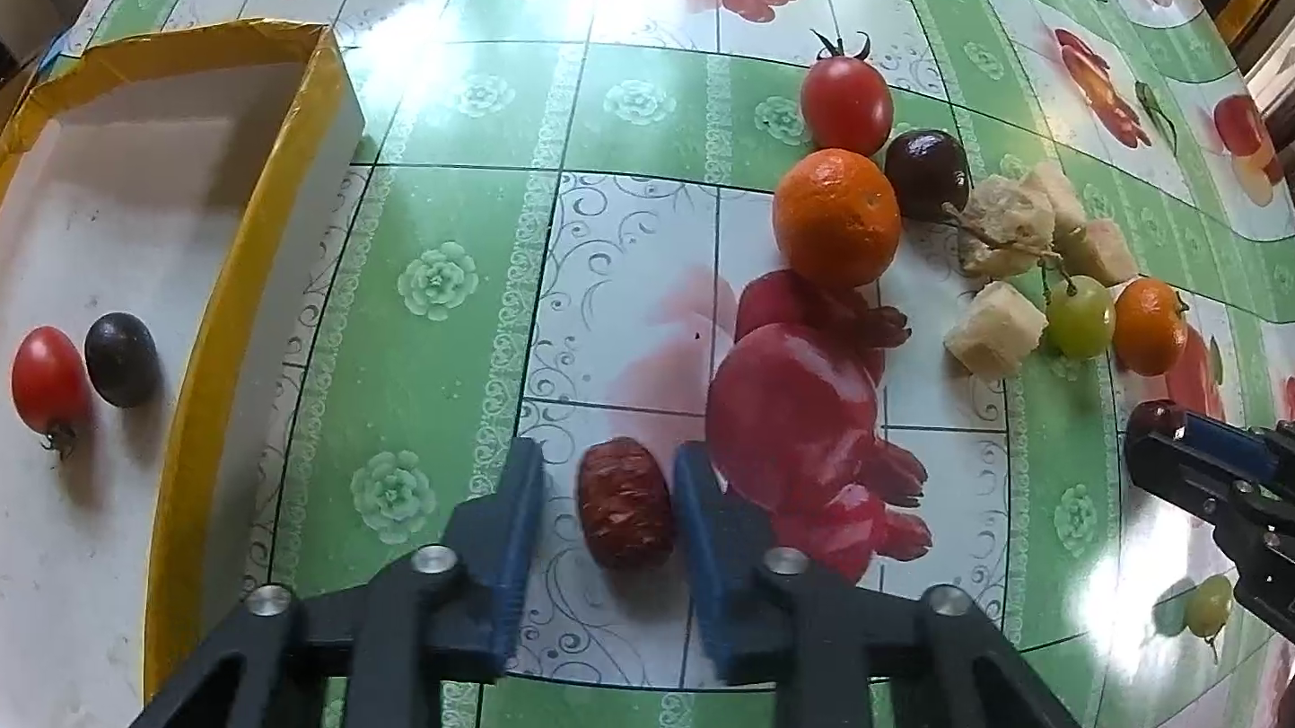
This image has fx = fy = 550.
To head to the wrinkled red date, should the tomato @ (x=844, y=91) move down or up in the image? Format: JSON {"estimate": "down"}
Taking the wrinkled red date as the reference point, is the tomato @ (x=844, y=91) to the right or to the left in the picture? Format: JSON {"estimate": "right"}
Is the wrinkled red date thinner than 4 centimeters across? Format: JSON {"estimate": true}
